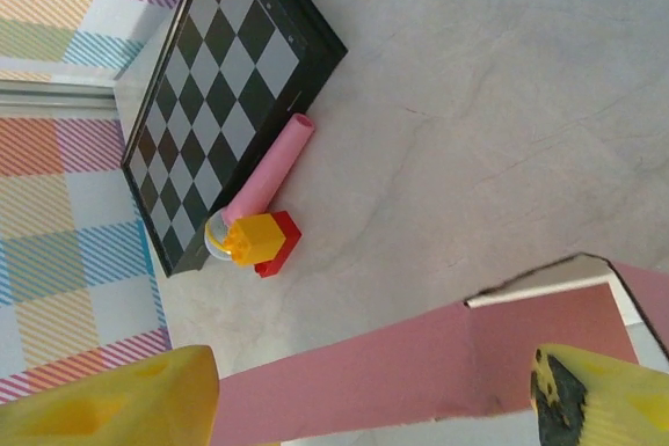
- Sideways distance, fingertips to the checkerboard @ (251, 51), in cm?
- About 10.1 centimetres left, I think.
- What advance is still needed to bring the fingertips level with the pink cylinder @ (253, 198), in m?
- Around 0.317 metres forward.
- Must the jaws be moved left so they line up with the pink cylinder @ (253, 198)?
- Yes
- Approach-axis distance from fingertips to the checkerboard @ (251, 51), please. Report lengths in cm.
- Something like 33.6 centimetres.
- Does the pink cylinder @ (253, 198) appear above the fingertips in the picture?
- Yes.
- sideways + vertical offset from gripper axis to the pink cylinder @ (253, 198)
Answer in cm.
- Shift 10.9 centimetres left and 11.8 centimetres down.
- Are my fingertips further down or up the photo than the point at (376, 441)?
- The fingertips are further up in the photo.
